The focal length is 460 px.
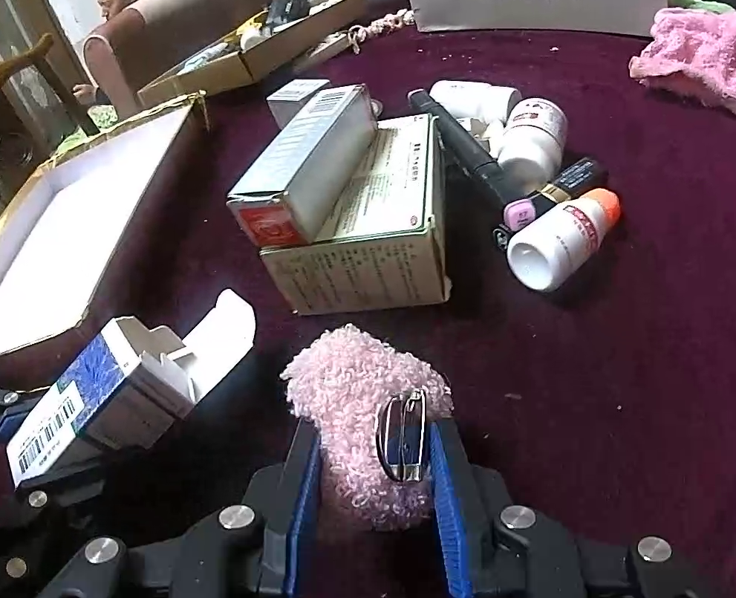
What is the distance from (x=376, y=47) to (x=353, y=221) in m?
0.39

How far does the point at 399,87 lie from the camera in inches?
14.72

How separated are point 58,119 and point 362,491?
146.45 inches

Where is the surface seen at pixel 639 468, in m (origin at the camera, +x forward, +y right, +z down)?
(0.125, 0.089, 0.055)

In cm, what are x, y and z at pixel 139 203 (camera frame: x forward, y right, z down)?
(26.8, -14.8, -6.3)

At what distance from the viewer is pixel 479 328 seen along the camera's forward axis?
0.18 metres

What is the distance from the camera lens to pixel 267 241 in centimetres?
18.1

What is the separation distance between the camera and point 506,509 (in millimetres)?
80

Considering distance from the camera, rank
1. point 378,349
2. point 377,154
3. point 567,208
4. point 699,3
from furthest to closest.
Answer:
point 699,3 > point 377,154 > point 567,208 > point 378,349

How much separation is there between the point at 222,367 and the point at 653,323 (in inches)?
6.73

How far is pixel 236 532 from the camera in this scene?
7.3 cm

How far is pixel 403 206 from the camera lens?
0.18 m

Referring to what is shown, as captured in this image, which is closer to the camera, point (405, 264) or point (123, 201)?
point (405, 264)

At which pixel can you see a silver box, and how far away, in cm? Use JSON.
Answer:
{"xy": [300, 165], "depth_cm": 17.0}

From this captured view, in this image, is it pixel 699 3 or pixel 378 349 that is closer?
pixel 378 349

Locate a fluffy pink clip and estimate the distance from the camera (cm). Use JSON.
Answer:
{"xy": [371, 426], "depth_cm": 10.7}

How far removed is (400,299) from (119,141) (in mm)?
410

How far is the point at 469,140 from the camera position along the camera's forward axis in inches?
8.69

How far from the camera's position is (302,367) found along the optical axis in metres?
0.12
